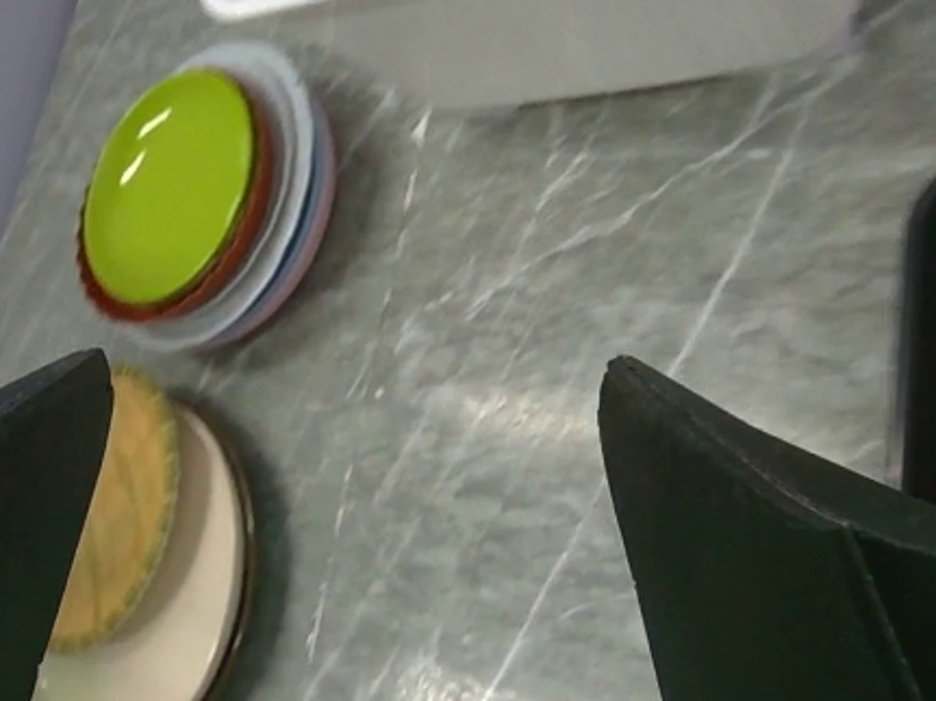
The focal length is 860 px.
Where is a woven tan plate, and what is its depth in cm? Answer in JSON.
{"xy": [118, 554], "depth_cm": 51.2}
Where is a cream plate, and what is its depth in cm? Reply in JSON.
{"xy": [114, 699], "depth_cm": 49.4}
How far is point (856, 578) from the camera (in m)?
0.068
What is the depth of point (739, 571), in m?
0.090
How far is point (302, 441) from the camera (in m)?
0.503
